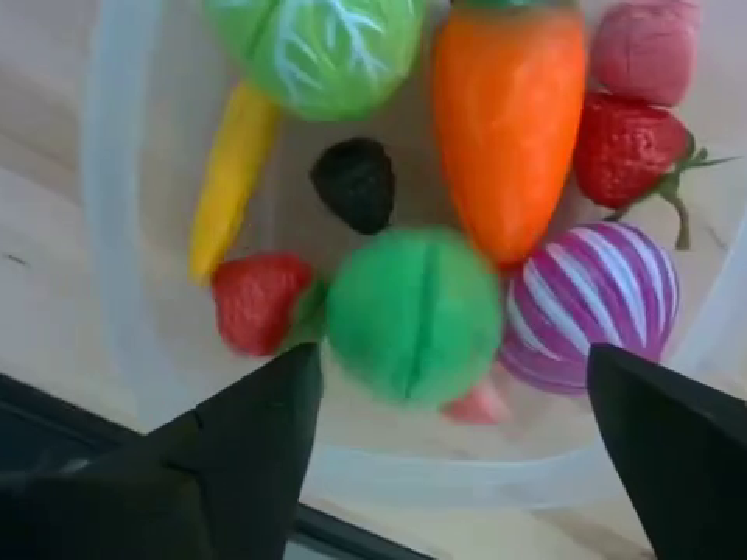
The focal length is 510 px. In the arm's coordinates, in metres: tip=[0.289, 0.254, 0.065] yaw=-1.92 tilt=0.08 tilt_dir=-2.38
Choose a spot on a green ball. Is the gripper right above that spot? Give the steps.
Green ball: at (413, 316)
Spot straight below the gripper: (458, 323)
Error right in the picture ≈ -0.011 m
Error up in the picture ≈ 0.002 m
Picture right, in the arm's axes = (cos(yaw), sin(yaw)) = (cos(-1.92), sin(-1.92)) = (-0.342, -0.940)
Picture up, in the arm's axes = (-sin(yaw), cos(yaw)) = (0.940, -0.342)
Move = error right × picture right + error up × picture up = -0.011 × (-0.342, -0.940) + 0.002 × (0.940, -0.342) = (0.006, 0.010) m
Target = tip + move = (0.289, 0.254) + (0.006, 0.010) = (0.295, 0.264) m
Length of the move = √(0.006² + 0.010²) = 0.012 m
Lined up (within 0.02 m)? 0.012 < 0.02, so yes
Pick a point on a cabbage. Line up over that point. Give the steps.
Cabbage: at (322, 45)
Spot straight below the gripper: (458, 323)
Error right in the picture ≈ -0.030 m
Error up in the picture ≈ 0.065 m
Picture right, in the arm's axes = (cos(yaw), sin(yaw)) = (cos(-1.92), sin(-1.92)) = (-0.342, -0.940)
Picture up, in the arm's axes = (-sin(yaw), cos(yaw)) = (0.940, -0.342)
Move = error right × picture right + error up × picture up = -0.030 × (-0.342, -0.940) + 0.065 × (0.940, -0.342) = (0.071, 0.006) m
Target = tip + move = (0.289, 0.254) + (0.071, 0.006) = (0.360, 0.260) m
Length of the move = √(0.071² + 0.006²) = 0.071 m
Lined up to begin with (within 0.02 m)? 0.071 ≥ 0.02, so no
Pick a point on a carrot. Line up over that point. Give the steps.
Carrot: at (505, 117)
Spot straight below the gripper: (458, 323)
Error right in the picture ≈ 0.013 m
Error up in the picture ≈ 0.048 m
Picture right, in the arm's axes = (cos(yaw), sin(yaw)) = (cos(-1.92), sin(-1.92)) = (-0.342, -0.940)
Picture up, in the arm's axes = (-sin(yaw), cos(yaw)) = (0.940, -0.342)
Move = error right × picture right + error up × picture up = 0.013 × (-0.342, -0.940) + 0.048 × (0.940, -0.342) = (0.041, -0.029) m
Target = tip + move = (0.289, 0.254) + (0.041, -0.029) = (0.330, 0.225) m
Length of the move = √(0.041² + (-0.029)²) = 0.050 m
Lined up to begin with (within 0.02 m)? 0.050 ≥ 0.02, so no
